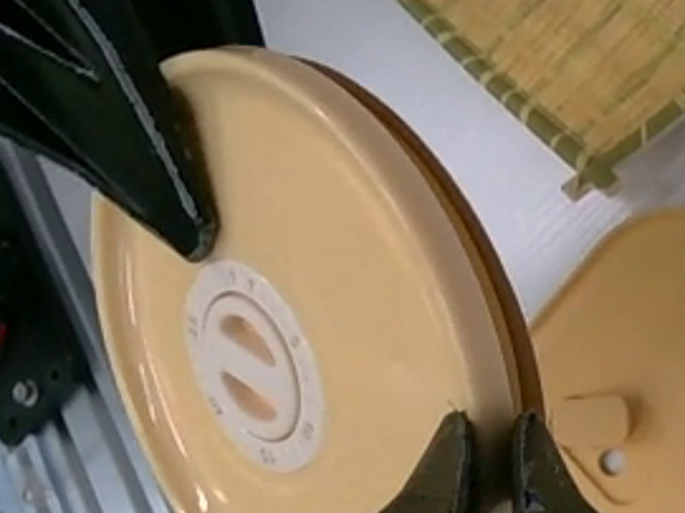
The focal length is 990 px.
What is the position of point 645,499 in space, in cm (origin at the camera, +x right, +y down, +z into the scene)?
(10.8, 8.7, 33.9)

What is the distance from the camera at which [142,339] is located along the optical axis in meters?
0.22

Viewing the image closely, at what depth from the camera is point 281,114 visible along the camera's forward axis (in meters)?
0.16

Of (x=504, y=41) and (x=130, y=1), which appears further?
(x=504, y=41)

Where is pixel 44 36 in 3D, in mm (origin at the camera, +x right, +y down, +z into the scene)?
(-51, -39, 188)

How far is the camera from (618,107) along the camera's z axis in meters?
0.37

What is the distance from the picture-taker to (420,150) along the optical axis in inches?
5.84

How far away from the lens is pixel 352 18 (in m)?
0.49

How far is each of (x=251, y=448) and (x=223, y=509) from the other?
0.02 m

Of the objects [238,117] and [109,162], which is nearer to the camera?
[238,117]

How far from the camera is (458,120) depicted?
43.5cm

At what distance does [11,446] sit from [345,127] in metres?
0.48

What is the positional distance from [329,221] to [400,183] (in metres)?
0.02

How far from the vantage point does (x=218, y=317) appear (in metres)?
0.20

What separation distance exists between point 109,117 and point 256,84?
0.04 m

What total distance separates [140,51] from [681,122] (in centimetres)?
25.1

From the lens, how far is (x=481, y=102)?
429mm

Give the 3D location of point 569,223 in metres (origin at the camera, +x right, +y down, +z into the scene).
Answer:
(0.091, -0.013, 0.389)

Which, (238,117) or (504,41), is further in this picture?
(504,41)

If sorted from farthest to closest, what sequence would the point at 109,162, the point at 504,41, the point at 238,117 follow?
the point at 504,41, the point at 109,162, the point at 238,117

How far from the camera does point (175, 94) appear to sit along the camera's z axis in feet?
0.60

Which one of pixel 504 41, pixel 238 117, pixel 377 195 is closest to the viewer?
pixel 377 195
